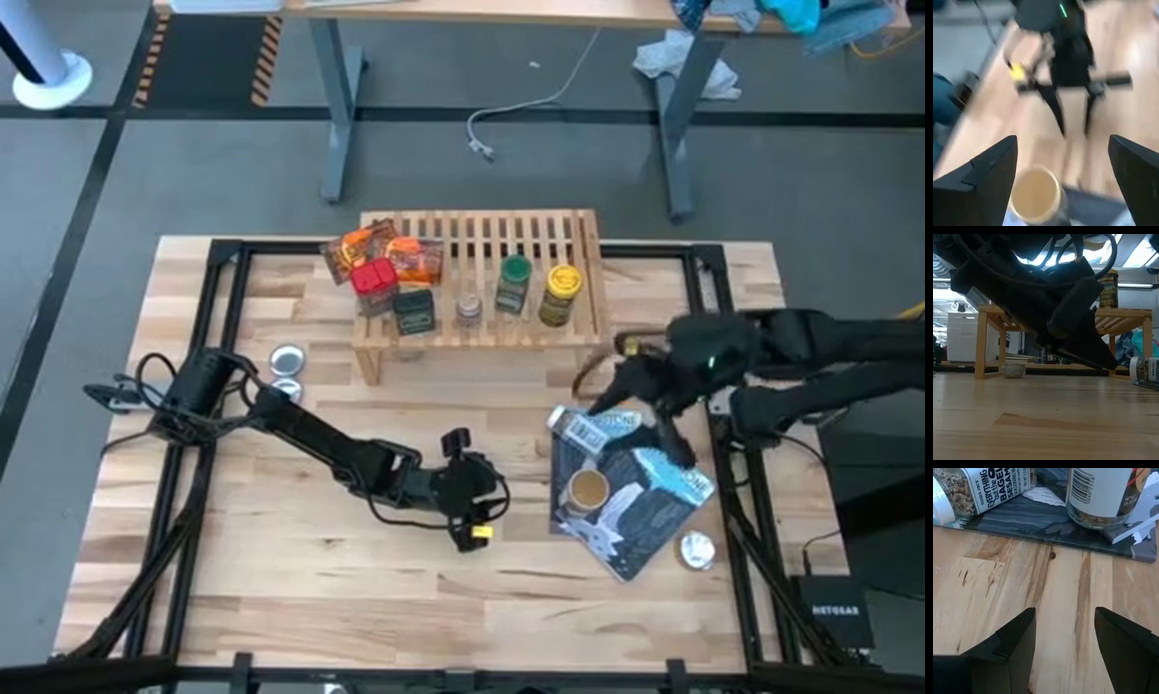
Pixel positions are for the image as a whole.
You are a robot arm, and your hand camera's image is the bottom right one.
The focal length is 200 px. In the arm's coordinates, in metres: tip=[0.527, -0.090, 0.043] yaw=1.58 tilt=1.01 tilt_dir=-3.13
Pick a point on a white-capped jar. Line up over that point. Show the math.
White-capped jar: pixel (965, 486)
Where the gripper would land: (1058, 641)
Error right in the picture ≈ -0.072 m
Error up in the picture ≈ 0.111 m
Picture right, in the arm's axes = (cos(yaw), sin(yaw)) = (cos(1.58), sin(1.58)) = (-0.009, 1.000)
Picture up, in the arm's axes = (-sin(yaw), cos(yaw)) = (-1.000, -0.009)
Move = error right × picture right + error up × picture up = -0.072 × (-0.009, 1.000) + 0.111 × (-1.000, -0.009) = (-0.110, -0.073) m
Goal = tip + move = (0.527, -0.090) + (-0.110, -0.073) = (0.417, -0.163) m
Length of the move = √((-0.110)² + (-0.073)²) = 0.132 m
Lined up to begin with (within 0.02 m)? 0.132 ≥ 0.02, so no
